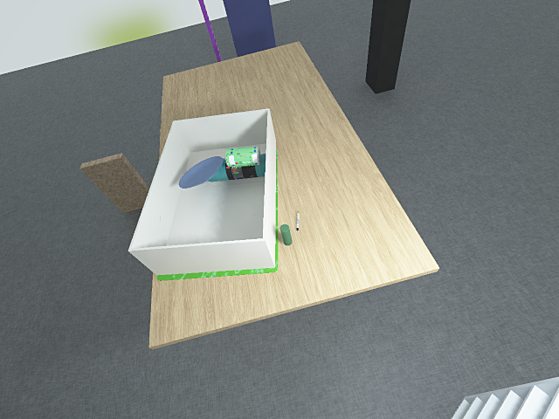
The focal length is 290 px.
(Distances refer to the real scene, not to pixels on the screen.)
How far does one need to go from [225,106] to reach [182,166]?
46.7 cm

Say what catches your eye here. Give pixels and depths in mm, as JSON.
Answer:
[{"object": "can", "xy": [243, 156], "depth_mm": 1038}, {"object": "plate", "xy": [201, 172], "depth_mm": 1099}]

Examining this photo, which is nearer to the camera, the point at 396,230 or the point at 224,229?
the point at 396,230

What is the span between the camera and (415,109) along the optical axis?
257.8 cm

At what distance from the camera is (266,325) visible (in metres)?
1.665

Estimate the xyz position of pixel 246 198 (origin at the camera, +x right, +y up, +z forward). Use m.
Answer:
(-0.125, 0.042, 1.107)

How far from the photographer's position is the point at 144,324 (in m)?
1.774

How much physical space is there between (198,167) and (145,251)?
412 millimetres

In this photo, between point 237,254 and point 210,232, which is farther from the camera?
point 210,232

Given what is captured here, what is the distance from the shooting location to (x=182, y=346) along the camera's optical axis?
1.661 m

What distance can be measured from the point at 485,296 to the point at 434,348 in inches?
16.64

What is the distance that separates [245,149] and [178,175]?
0.329m

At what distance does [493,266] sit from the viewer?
1674 mm

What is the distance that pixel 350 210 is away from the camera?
1.011m

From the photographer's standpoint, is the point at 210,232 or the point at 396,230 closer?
the point at 396,230

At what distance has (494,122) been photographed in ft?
7.689

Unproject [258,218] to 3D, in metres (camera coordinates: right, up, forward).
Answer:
(-0.077, -0.033, 1.044)

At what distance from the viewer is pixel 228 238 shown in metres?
1.011
